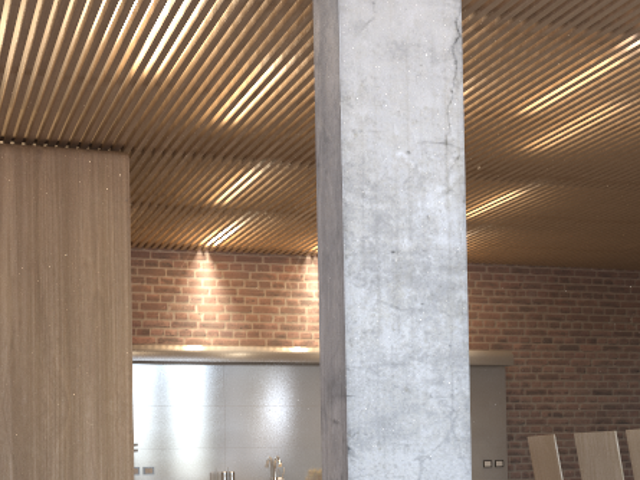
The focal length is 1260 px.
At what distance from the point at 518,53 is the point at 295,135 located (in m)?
2.08

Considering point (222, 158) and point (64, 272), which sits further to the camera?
point (222, 158)

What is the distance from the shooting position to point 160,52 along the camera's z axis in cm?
698

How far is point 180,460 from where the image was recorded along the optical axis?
39.7 feet

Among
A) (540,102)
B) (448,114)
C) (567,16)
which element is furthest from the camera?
(540,102)

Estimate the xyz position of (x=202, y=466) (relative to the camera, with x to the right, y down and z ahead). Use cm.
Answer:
(-115, 218, 1213)

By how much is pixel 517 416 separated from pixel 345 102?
921cm

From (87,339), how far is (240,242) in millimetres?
4207

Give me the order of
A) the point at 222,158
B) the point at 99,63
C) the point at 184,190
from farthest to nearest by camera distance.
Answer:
the point at 184,190
the point at 222,158
the point at 99,63

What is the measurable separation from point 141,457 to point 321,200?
727 cm

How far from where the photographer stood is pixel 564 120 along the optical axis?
831 centimetres

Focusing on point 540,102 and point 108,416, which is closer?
point 540,102

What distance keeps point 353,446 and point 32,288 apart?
163 inches

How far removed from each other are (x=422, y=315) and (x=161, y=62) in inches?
108

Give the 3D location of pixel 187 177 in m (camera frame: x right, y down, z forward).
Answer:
(-0.99, -0.45, 9.79)

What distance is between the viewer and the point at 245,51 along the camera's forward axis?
7.00 meters

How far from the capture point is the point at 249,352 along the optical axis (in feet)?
40.3

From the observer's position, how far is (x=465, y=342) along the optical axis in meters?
5.06

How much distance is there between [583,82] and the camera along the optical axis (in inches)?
296

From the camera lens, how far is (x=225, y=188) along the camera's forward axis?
10.2m

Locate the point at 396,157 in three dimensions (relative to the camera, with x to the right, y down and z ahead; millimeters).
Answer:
(306, -321, 5110)

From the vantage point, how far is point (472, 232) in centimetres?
1206
